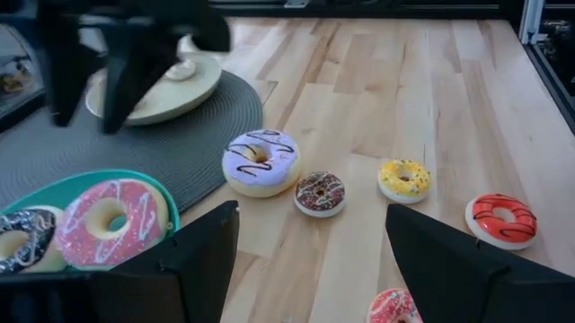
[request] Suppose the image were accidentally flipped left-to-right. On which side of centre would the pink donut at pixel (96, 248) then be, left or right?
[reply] right
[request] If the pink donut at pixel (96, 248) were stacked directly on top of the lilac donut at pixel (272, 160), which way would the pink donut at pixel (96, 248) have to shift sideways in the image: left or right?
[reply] right
